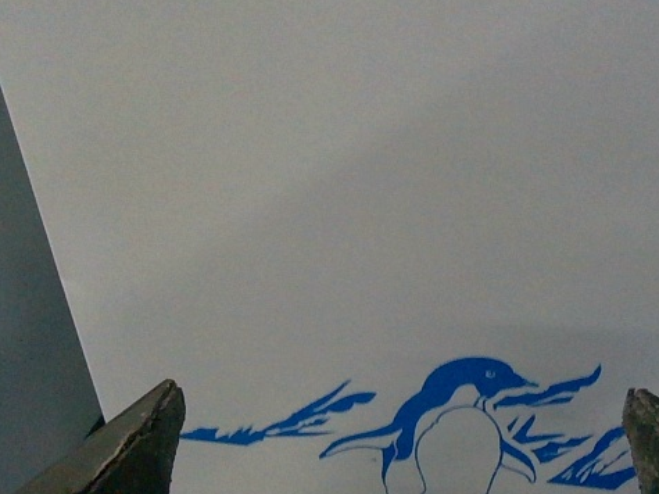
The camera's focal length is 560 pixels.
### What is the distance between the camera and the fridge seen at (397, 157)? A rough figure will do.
21 centimeters from the camera.

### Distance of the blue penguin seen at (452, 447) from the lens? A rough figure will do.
I'd say 25 centimeters.

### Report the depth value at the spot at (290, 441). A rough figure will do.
The spot at (290, 441) sits about 27 centimeters away.

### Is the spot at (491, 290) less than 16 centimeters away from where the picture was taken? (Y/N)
N

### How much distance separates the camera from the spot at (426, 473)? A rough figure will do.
27 centimeters.

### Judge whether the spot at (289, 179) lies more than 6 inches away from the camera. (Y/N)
Y

